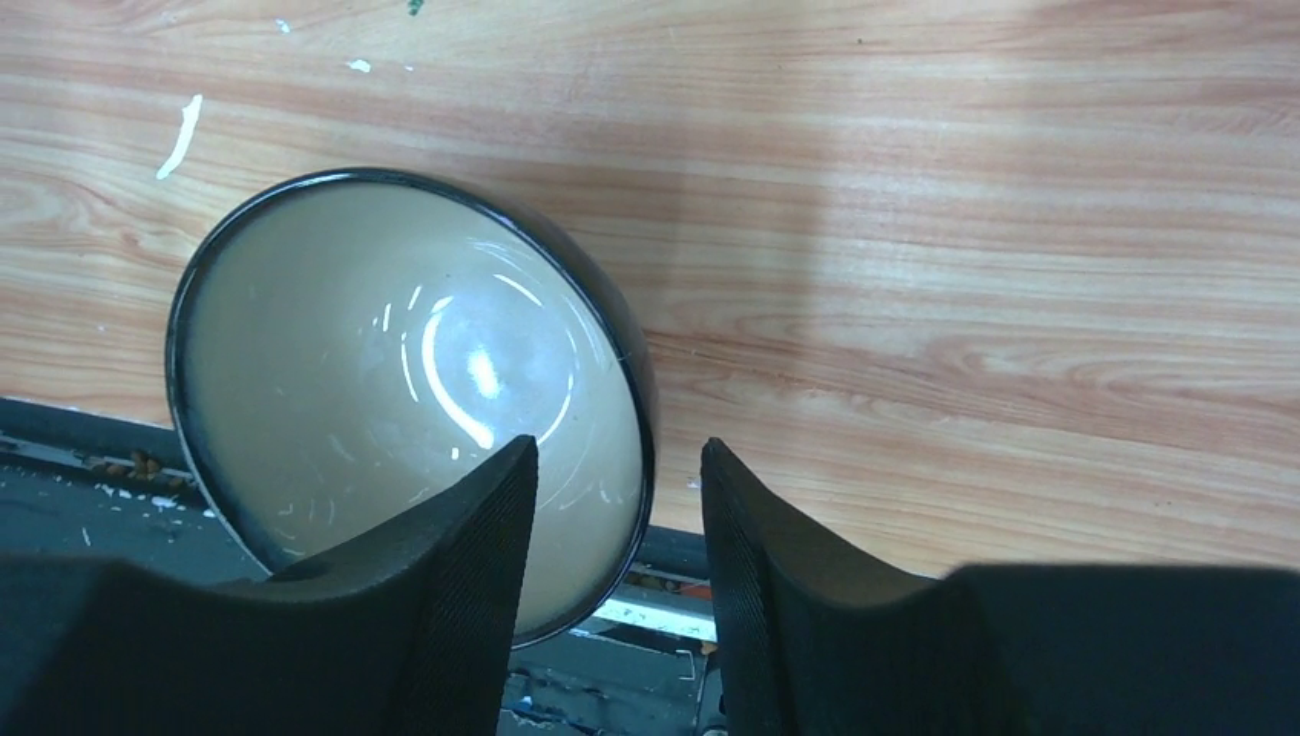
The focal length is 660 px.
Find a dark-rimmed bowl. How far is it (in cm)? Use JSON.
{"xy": [399, 391], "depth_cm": 18.9}
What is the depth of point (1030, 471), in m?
0.194
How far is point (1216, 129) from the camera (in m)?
0.157
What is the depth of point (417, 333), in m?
0.184
